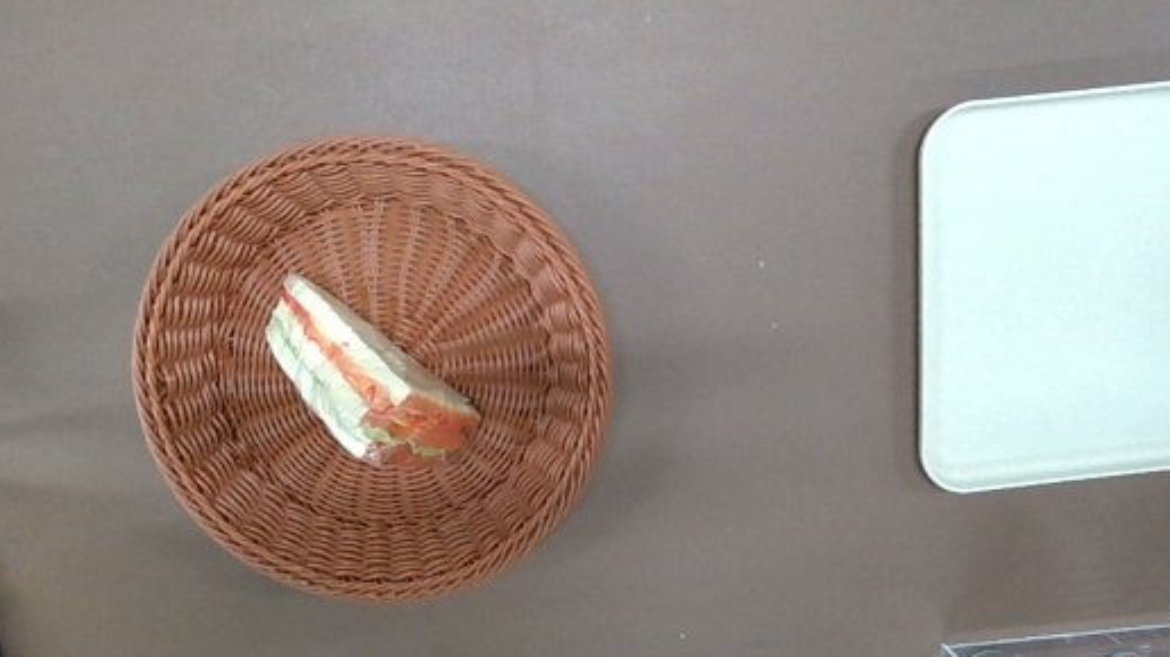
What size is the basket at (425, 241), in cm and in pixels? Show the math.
Actual size ≈ 28.9 cm
Opposite edges: (134, 368), (608, 368)
Size in pixels = 608 - 134 = 474 px
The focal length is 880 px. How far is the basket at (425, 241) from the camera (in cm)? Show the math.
Distance from the camera = focal length · actual size / size in pixels = 880 · 28.9 / 474 = 53.7 cm
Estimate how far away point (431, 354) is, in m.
0.581
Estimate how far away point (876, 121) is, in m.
0.566
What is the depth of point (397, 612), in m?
0.638
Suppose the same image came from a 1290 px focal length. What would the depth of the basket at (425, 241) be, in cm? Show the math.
Distance from the camera = focal length · actual size / size in pixels = 1290 · 28.9 / 474 = 78.7 cm
